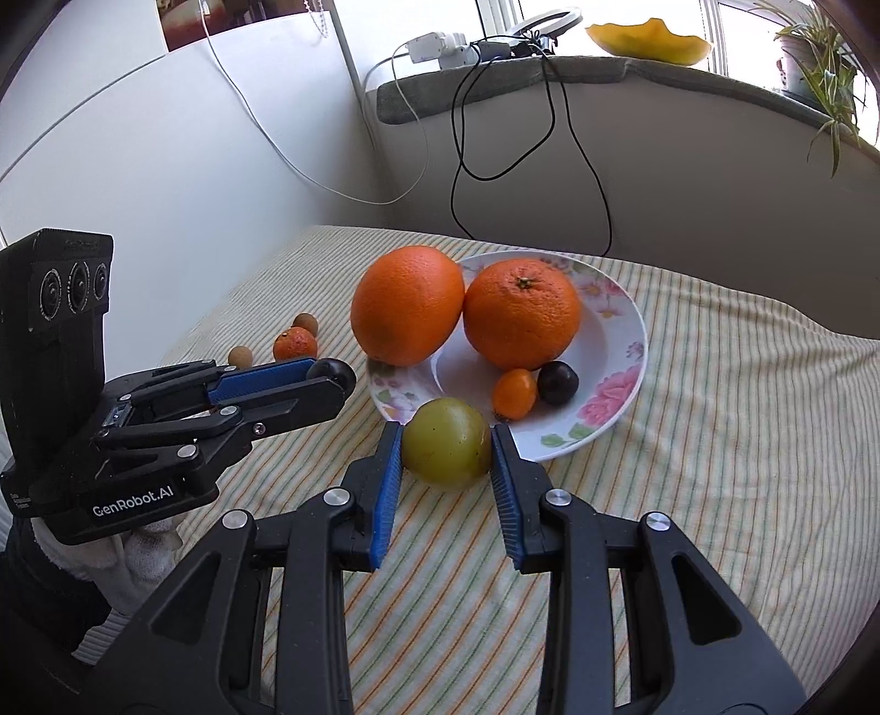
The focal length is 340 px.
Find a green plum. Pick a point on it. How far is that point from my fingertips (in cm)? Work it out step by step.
Where the fingertips would meet: pixel (445, 441), depth ≈ 12.9 cm
Green plum: pixel (447, 438), depth ≈ 10.7 cm
Ahead = object depth - fingertip depth = 10.7 - 12.9 = -2.2 cm
Right of the fingertips ≈ 0.0 cm
Down from the fingertips ≈ -0.7 cm
Distance = √(ahead² + right² + down²) = √((-2.2)² + 0.0² + (-0.7)²) = 2.3 cm
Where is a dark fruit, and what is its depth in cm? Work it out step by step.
Position in the image: (557, 380)
Edge pixels: (541, 398), (571, 368)
Size in the image = √((571 - 541)² + (398 - 368)²) = 42 px
Actual size ≈ 2.4 cm
Depth = focal length · actual size / size in the image = 340 · 2.4 / 42 = 19.4 cm
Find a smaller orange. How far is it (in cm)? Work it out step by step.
Position in the image: (515, 393)
Edge pixels: (514, 368), (514, 420)
Size in the image = 420 - 368 = 52 px
Actual size ≈ 2.9 cm
Depth = focal length · actual size / size in the image = 340 · 2.9 / 52 = 19.0 cm
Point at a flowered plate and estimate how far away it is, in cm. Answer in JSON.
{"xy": [606, 353], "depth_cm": 19.1}
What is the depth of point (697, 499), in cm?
12.9
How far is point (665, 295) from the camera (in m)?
0.235
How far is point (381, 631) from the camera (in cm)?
12.2
